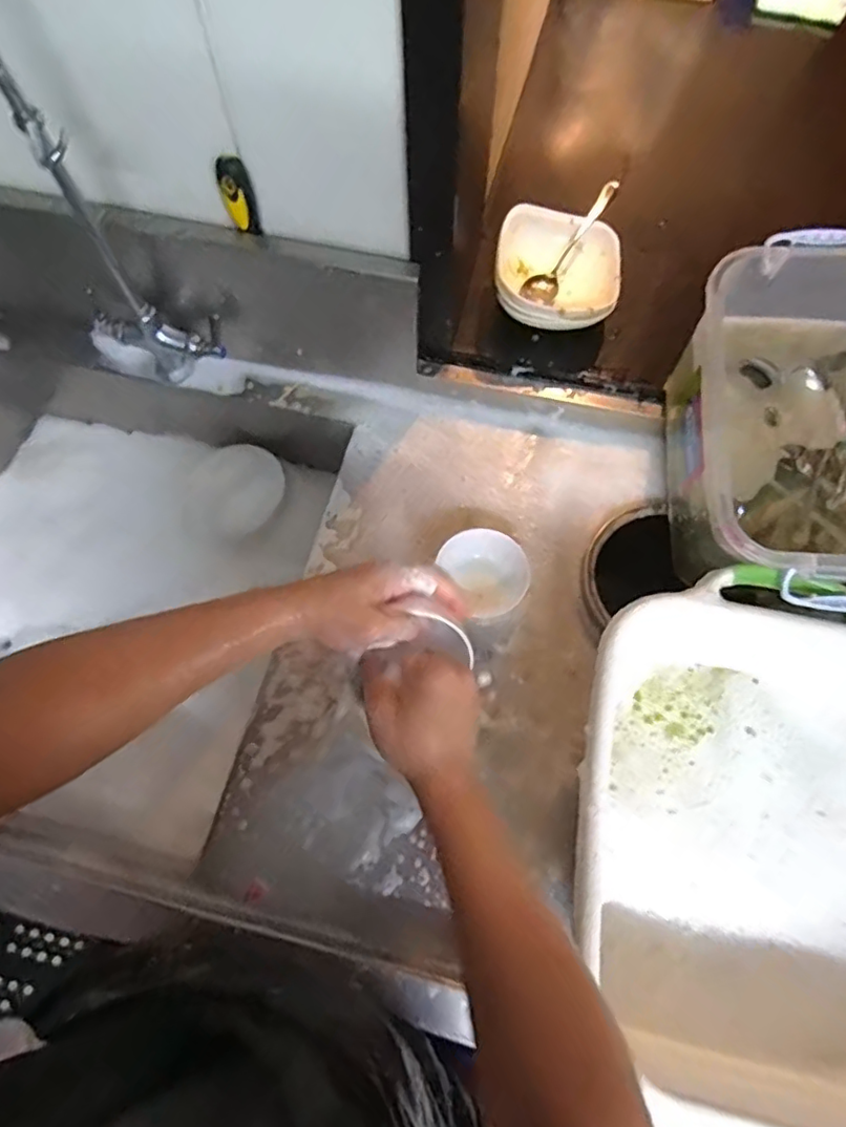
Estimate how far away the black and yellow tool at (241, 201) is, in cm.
64.8
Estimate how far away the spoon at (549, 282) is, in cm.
77.7
